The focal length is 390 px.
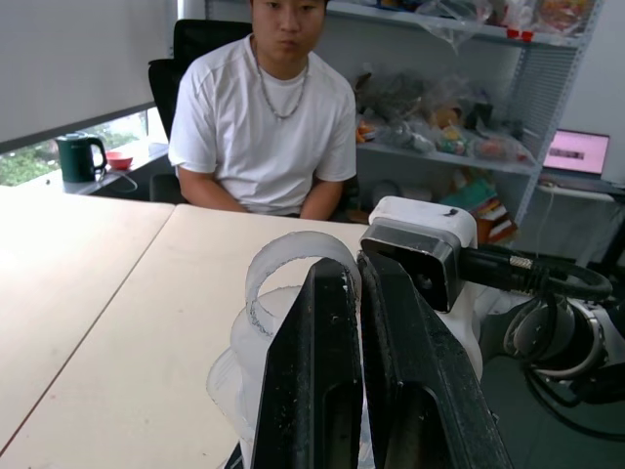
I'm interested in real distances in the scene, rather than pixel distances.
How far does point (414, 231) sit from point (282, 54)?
814 millimetres

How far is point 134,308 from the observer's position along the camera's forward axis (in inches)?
16.68

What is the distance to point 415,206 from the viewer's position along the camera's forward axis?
0.179 metres

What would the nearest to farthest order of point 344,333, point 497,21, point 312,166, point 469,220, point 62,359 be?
point 344,333
point 469,220
point 62,359
point 312,166
point 497,21

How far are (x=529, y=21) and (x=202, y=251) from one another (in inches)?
55.83

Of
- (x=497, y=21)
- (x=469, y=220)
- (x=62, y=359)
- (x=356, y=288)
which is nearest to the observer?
(x=356, y=288)

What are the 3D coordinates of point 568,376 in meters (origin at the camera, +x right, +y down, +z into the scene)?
(0.192, 0.105, 0.286)

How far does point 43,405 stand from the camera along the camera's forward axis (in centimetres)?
30.7

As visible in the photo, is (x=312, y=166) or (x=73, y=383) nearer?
(x=73, y=383)

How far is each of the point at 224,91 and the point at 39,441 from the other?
77.9 cm

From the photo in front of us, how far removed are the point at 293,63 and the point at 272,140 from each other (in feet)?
0.602

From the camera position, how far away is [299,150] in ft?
3.248

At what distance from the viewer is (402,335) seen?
0.216 ft

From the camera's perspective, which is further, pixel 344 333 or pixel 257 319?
pixel 257 319

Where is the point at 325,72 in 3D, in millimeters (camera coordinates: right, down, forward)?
(32, -420, 985)

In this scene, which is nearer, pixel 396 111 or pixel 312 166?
pixel 312 166

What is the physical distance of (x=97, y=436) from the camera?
0.951 ft

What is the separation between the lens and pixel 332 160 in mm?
1061

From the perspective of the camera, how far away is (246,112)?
36.03 inches

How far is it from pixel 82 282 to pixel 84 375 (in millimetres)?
146

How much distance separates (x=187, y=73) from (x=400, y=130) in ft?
2.757

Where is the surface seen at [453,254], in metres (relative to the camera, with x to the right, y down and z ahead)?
(0.057, 0.007, 0.156)

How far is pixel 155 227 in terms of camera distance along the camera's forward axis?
22.97 inches
